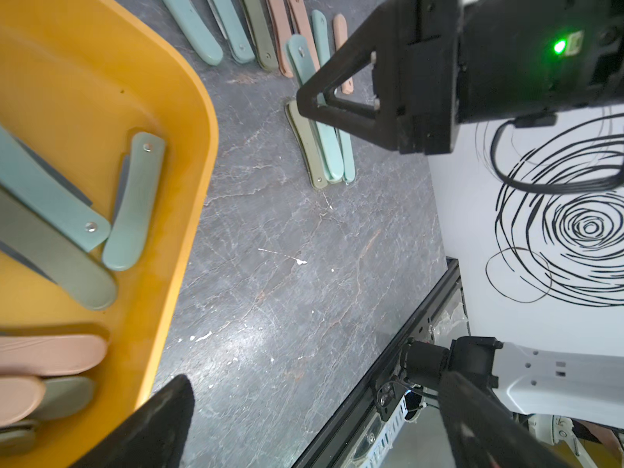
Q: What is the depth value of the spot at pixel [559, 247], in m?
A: ~0.502 m
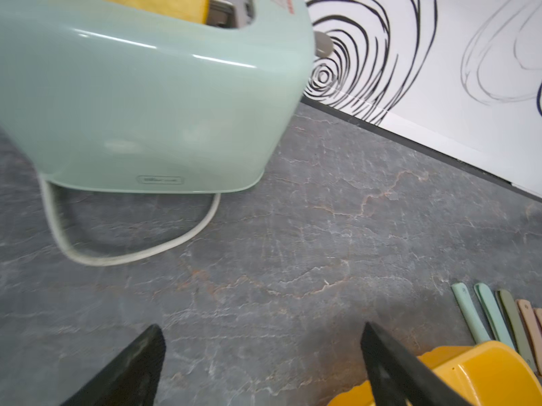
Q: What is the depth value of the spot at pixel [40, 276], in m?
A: ~0.186 m
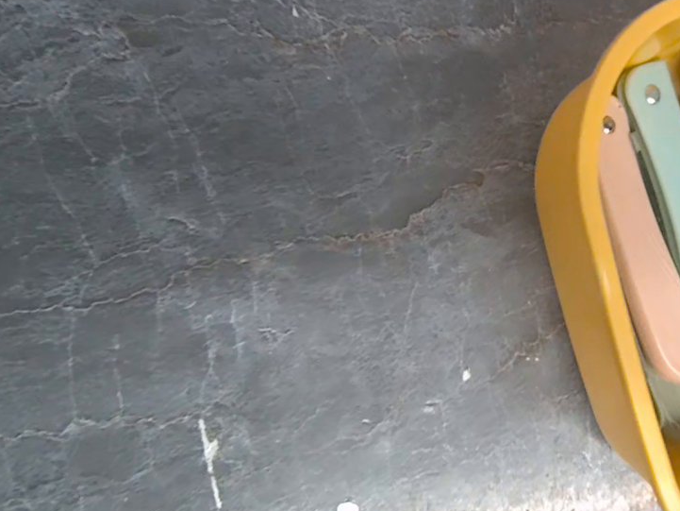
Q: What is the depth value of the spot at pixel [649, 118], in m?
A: ~0.199 m
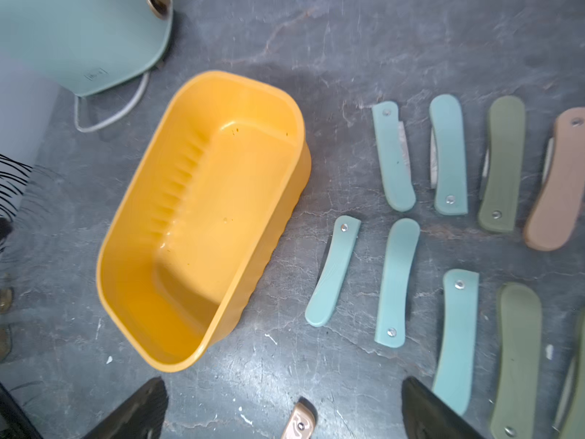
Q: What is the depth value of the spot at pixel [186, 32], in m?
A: ~0.380 m
